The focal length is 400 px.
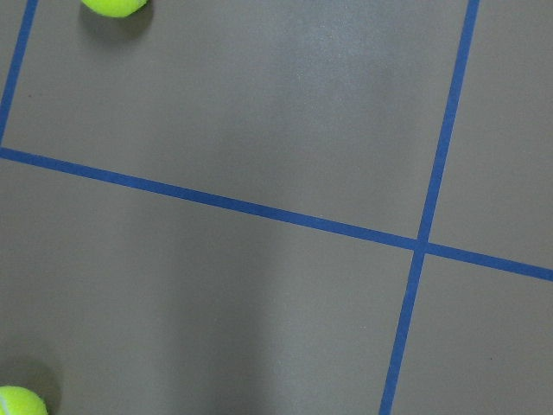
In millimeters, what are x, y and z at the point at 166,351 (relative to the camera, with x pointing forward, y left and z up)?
(362, 100, -132)

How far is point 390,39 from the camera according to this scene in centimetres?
36.7

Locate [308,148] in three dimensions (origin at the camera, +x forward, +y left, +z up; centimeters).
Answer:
(36.5, -2.9, 5.3)

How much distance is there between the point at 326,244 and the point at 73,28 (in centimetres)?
31.0

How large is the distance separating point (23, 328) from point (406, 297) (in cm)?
35.0

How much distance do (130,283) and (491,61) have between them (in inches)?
15.27

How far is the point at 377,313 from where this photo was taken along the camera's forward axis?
359 mm

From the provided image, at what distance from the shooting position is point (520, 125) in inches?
14.25

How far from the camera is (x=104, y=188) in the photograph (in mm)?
367

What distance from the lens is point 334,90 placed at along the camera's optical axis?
0.366 m

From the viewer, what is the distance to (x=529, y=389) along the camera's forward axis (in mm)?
355

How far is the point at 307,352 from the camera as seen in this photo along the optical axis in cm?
36.0

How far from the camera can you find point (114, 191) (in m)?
0.367

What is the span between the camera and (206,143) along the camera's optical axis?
0.367 metres

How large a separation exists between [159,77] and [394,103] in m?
0.218

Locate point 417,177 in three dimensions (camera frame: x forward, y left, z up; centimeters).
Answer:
(36.2, -12.8, 2.6)

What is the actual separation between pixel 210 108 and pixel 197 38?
67mm

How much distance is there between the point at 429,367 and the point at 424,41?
0.970 ft
